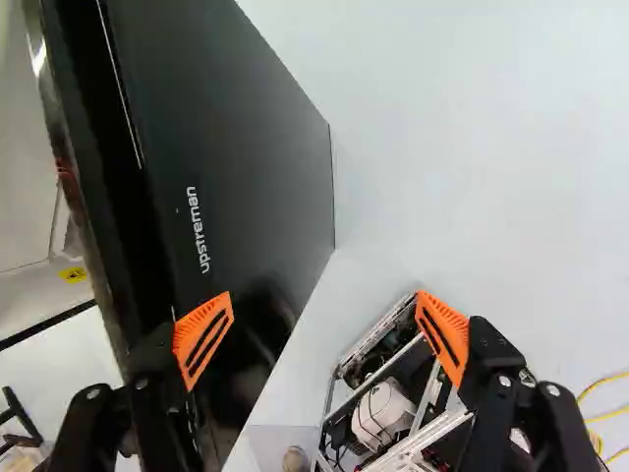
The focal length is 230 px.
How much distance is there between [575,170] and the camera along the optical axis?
2.415 feet

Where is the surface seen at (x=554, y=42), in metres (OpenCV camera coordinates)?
(0.694, -0.605, 0.667)

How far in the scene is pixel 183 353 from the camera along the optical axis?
0.120 meters

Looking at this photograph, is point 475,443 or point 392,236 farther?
point 392,236

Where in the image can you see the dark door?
[232,148]

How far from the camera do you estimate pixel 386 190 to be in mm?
856

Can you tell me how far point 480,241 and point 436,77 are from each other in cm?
57.0

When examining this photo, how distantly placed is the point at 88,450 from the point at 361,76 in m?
0.979

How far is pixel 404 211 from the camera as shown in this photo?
2.835 ft

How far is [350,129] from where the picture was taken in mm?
832

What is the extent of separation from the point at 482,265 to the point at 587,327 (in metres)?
0.437

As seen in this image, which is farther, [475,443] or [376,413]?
[376,413]

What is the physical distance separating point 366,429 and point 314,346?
50.3cm

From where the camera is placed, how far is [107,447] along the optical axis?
0.093m

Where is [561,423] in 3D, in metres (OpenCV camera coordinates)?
(0.091, 0.068, 0.085)

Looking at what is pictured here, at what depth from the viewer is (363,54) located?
771mm

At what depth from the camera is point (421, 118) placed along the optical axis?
0.785 metres

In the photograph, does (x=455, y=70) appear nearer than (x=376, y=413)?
No
